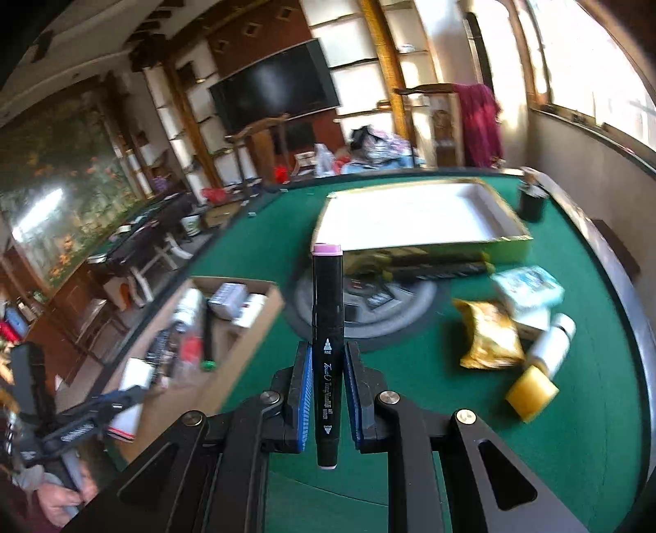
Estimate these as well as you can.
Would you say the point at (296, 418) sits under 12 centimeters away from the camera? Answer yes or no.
yes
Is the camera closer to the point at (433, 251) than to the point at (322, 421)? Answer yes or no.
no
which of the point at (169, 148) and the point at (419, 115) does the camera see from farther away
point at (169, 148)
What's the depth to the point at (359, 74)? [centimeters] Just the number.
155
